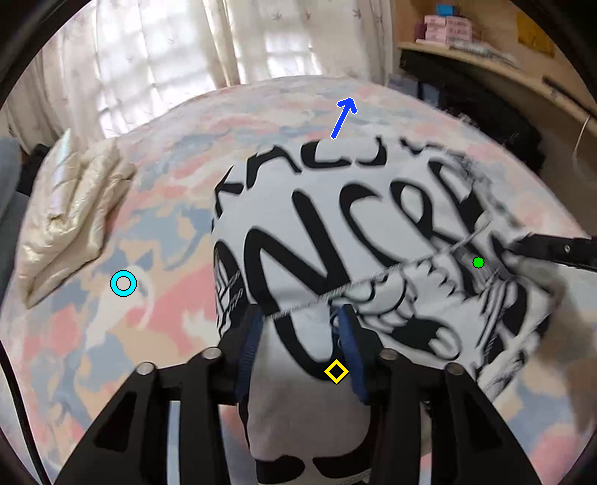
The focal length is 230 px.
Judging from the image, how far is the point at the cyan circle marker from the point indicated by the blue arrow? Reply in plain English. ~68.4 centimeters
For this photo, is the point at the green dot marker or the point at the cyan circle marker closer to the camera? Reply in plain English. The point at the green dot marker is the nearer one.
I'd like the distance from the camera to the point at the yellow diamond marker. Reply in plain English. Looks like 11.0 centimeters.
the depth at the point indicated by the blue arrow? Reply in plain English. That's 54.6 centimeters.
